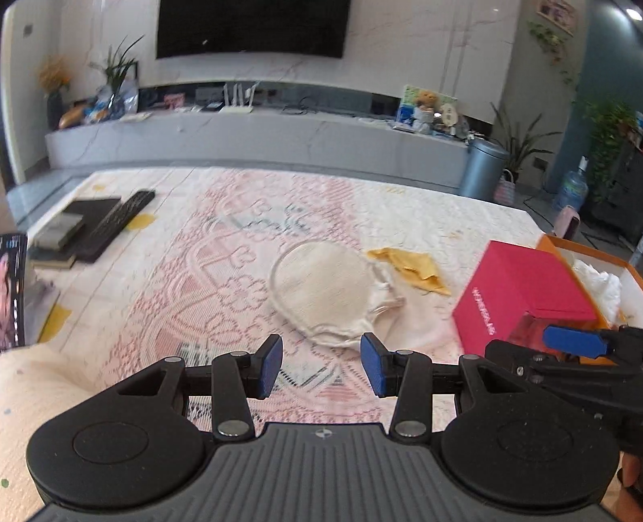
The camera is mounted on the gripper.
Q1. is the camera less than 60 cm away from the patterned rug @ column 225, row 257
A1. yep

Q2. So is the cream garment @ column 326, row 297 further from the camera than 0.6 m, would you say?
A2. nope

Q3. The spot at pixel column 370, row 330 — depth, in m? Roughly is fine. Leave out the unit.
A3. 0.30

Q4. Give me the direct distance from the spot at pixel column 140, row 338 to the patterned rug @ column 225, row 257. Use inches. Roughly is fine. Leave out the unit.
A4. 6

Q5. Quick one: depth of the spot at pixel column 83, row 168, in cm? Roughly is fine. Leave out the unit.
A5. 160

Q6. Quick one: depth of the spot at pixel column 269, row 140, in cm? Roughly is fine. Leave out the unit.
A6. 167

